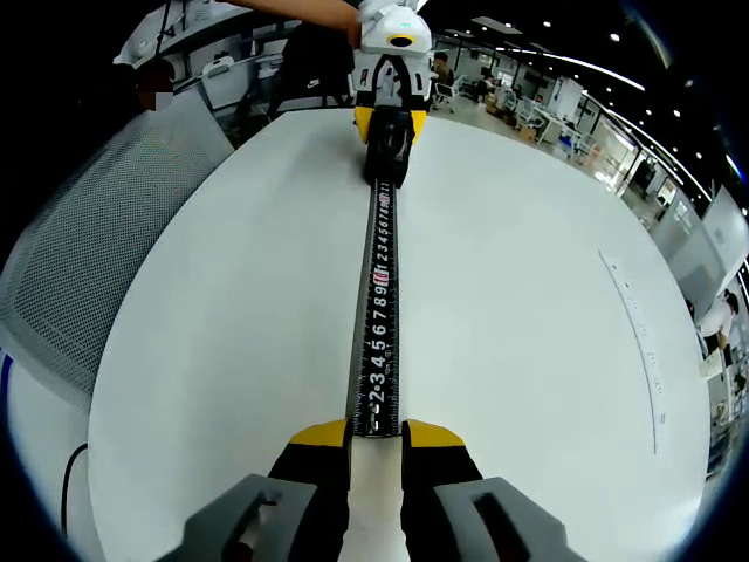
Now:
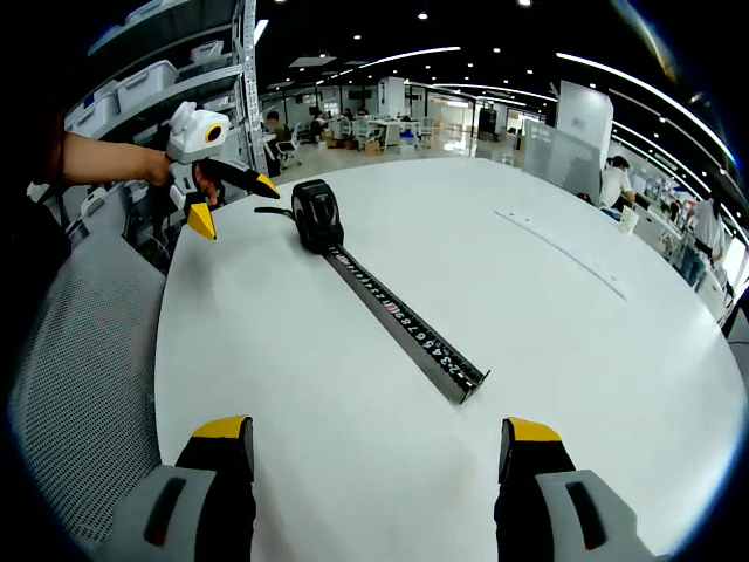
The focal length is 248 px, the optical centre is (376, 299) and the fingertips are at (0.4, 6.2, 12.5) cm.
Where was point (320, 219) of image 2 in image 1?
[382, 148]
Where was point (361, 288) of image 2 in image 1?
[371, 236]
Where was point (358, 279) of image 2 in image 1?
[378, 226]
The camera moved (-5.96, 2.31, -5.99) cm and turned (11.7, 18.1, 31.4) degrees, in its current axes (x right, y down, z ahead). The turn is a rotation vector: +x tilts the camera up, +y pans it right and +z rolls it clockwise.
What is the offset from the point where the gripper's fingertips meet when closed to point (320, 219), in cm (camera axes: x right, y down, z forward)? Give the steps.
Match in image 1: (382, 148)
Lens distortion: significant, but it mostly cancels in the depth
Without the rotation = (382, 148) rotated by (-11.7, -18.1, -31.4) degrees = (241, 238)
Shift in x = 241 - 320 = -79 px
Pixels from centre = 241 - 376 = -135 px
Depth = (focal length · move right - pixels from centre · move ahead) / shift = (248 · (-5.96) - (-135) · (-5.99)) / (-79) = (-1478.08 - 808.65) / (-79) = -2286.73 / (-79) = 28.9 cm
Right of the camera ≈ -7.0 cm
Down from the camera ≈ -9.9 cm
Offset = (right, down, depth) - fingertips = (-7.0, -9.9, 28.9) - (0.4, 6.2, 12.5) = (-7.4, -16.1, 16.4) cm
Between the fingers? no
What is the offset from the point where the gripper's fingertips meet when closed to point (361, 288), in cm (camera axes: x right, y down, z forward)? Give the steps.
Match in image 1: (371, 236)
Lens distortion: small
Without the rotation = (371, 236) rotated by (-11.7, -18.1, -31.4) degrees = (274, 317)
Shift in x = 274 - 361 = -87 px
Pixels from centre = 274 - 376 = -102 px
Depth = (focal length · move right - pixels from centre · move ahead) / shift = (248 · (-5.96) - (-102) · (-5.99)) / (-87) = (-1478.08 - 610.98) / (-87) = -2089.06 / (-87) = 24.0 cm
Right of the camera = (x - centre x) · depth / focal length = (361 - 376) · 24.0 / 248 = -1.5 cm
Down from the camera = (y - centre y) · depth / focal length = (288 - 299) · 24.0 / 248 = -1.1 cm
Offset = (right, down, depth) - fingertips = (-1.5, -1.1, 24.0) - (0.4, 6.2, 12.5) = (-1.9, -7.3, 11.5) cm
Between the fingers? no
